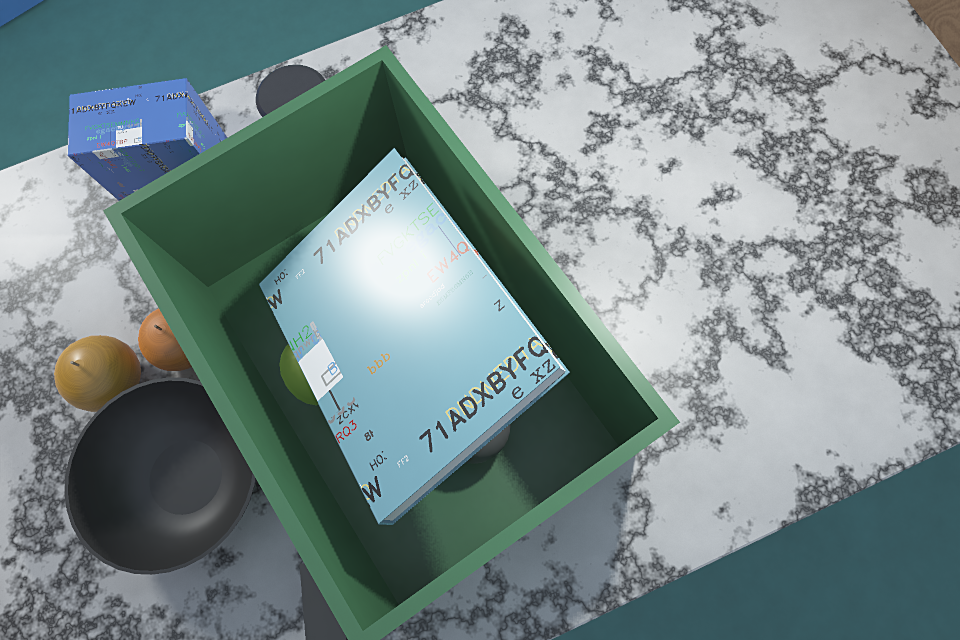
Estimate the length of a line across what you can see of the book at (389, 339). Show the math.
Real size: about 16.6 cm
Opposite edges: (315, 396), (486, 265)
Apparent size = sqrt((486 - 315)^2 + (396 - 265)^2) = 215 px
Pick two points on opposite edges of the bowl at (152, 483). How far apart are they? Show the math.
Real size: about 16.0 cm
Opposite edges: (106, 403), (196, 560)
Apparent size = sqrt((196 - 106)^2 + (560 - 403)^2) = 181 px
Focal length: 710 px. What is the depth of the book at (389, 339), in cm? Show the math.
Distance from the camera = focal length * real size / apparent size = 710 * 16.6 / 215 = 54.8 cm
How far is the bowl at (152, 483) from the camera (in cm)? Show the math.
Distance from the camera = focal length * real size / apparent size = 710 * 16.0 / 181 = 62.8 cm
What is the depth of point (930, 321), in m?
0.671
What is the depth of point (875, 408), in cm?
64.9
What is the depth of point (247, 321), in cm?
69.2
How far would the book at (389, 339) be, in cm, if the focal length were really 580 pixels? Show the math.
Distance from the camera = focal length * real size / apparent size = 580 * 16.6 / 215 = 44.8 cm
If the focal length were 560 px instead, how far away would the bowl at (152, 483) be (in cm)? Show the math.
Distance from the camera = focal length * real size / apparent size = 560 * 16.0 / 181 = 49.5 cm
